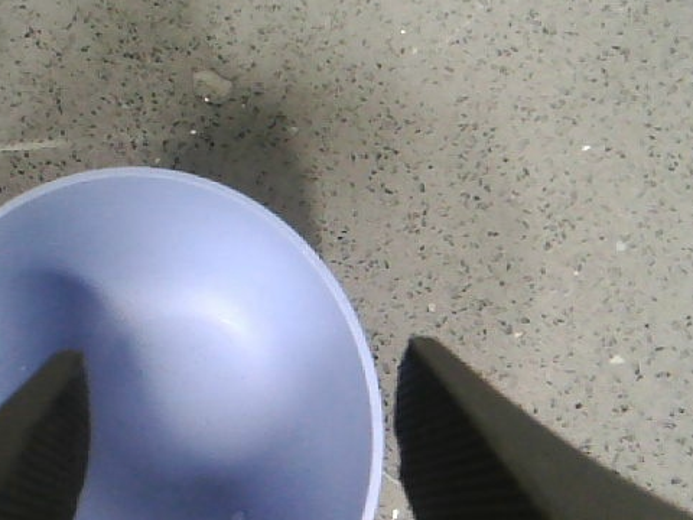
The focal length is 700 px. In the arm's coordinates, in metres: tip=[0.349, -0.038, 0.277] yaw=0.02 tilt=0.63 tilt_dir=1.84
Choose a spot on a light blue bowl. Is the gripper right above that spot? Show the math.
Light blue bowl: pixel (236, 410)
Going straight down, the gripper lands at: (314, 388)
Offset right in the picture: about -0.032 m
Offset up in the picture: about -0.007 m
Picture right, in the arm's axes = (cos(yaw), sin(yaw)) = (cos(0.02), sin(0.02)) = (1.000, 0.020)
Picture up, in the arm's axes = (-sin(yaw), cos(yaw)) = (-0.020, 1.000)
Move = offset right * picture right + offset up * picture up = -0.032 * (1.000, 0.020) + (-0.007) * (-0.020, 1.000) = (-0.032, -0.008) m
Goal = tip + move = (0.349, -0.038) + (-0.032, -0.008) = (0.317, -0.046) m
Length of the move = sqrt((-0.032)^2 + (-0.008)^2) = 0.033 m
Lined up (within 0.02 m)? 0.033 >= 0.02, so no
